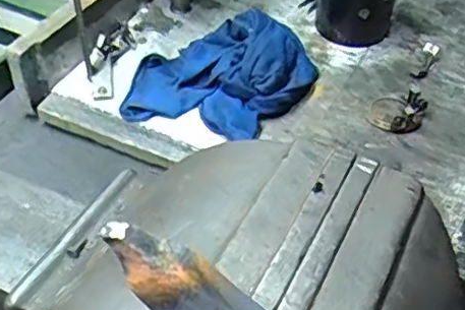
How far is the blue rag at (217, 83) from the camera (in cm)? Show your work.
Edges: (123, 119), (299, 39)
Real size ≈ 25.7 cm
Apparent size = √((299 - 123)² + (119 - 39)²) = 193 px
Focal length ≈ 620 px
Depth = focal length × real size / apparent size = 620 × 25.7 / 193 = 82.6 cm
